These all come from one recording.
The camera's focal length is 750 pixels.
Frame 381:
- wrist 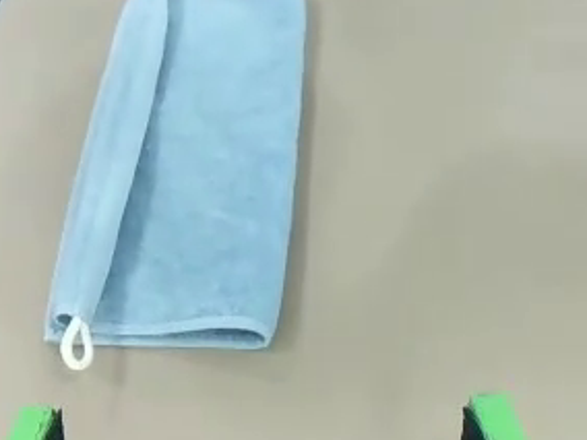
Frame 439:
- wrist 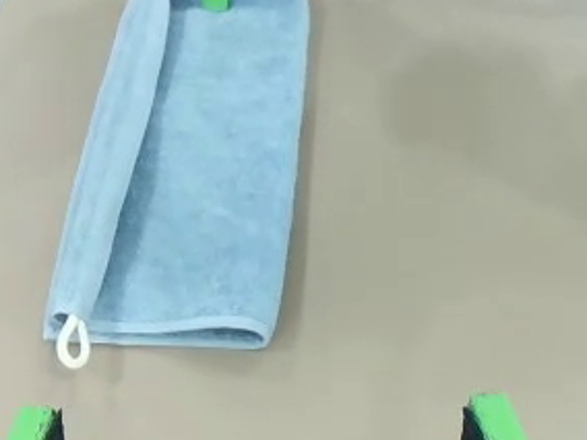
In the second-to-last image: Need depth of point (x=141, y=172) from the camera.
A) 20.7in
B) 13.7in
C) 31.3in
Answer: A
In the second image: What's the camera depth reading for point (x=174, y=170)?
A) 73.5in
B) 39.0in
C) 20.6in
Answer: C
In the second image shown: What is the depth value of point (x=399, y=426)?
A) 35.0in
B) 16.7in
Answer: B
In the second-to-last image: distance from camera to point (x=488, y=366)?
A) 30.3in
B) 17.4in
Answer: B
